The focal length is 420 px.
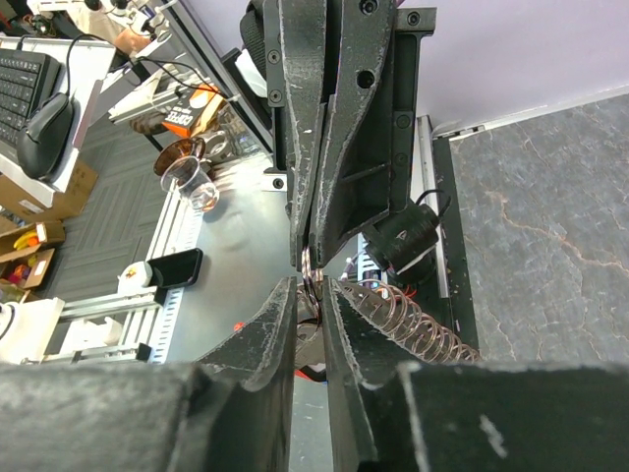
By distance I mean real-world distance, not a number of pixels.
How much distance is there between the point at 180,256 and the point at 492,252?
0.553m

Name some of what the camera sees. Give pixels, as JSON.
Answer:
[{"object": "thin metal split ring", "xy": [309, 273]}]

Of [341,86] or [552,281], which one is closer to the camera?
[341,86]

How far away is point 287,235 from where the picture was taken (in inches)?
29.39

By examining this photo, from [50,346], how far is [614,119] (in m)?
1.064

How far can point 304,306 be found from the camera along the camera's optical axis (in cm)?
14.7

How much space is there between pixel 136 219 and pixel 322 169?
2436 mm

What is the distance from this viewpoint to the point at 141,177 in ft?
8.576

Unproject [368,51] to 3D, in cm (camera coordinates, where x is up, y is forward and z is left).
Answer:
(7.3, 16.8, -2.1)

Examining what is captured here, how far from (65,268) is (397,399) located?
9.132ft

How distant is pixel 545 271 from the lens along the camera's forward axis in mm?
530

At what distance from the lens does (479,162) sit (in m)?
0.665

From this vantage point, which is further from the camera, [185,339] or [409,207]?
[185,339]

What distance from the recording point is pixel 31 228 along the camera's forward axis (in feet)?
8.325

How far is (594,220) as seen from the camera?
0.539 meters

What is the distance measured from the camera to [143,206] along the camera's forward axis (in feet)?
7.898

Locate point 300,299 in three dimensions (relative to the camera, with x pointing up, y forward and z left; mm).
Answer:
(-22, 148, 5)
